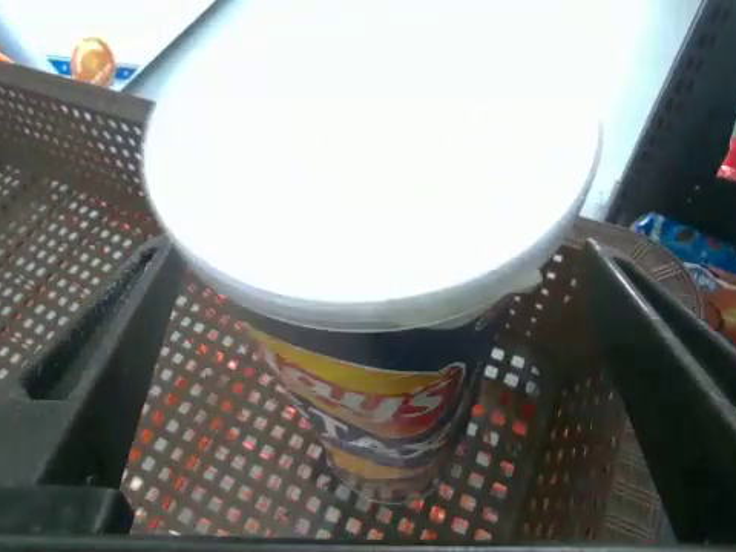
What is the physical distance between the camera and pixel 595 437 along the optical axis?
0.21 meters

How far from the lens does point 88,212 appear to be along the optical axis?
13.44 inches

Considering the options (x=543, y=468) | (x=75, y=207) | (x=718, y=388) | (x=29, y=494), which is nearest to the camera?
(x=29, y=494)

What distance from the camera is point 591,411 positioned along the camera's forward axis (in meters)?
0.23

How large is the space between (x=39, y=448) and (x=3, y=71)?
1.127 feet

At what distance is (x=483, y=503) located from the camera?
253 mm

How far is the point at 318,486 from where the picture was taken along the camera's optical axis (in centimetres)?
25.9

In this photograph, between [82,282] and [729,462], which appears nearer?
[729,462]

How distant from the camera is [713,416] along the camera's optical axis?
8.1 cm

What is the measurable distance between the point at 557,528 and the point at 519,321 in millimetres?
101

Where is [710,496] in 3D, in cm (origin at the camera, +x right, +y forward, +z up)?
(5.3, 8.1, -3.4)

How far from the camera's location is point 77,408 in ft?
0.24

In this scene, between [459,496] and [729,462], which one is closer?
[729,462]

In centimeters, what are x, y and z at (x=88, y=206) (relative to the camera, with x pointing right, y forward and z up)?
(-19.6, 34.4, 4.9)

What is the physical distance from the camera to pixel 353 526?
25.1 centimetres

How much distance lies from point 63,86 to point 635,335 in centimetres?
33.4

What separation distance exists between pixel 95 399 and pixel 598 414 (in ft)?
0.66

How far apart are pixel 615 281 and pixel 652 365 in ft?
0.07

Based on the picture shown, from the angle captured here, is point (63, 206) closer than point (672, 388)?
No

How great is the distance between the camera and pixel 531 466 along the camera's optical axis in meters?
0.26

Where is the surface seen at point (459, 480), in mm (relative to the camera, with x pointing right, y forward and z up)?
(46, 259, -104)

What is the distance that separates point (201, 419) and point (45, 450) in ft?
0.74

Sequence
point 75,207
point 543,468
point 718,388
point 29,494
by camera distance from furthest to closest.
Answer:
point 75,207 → point 543,468 → point 718,388 → point 29,494
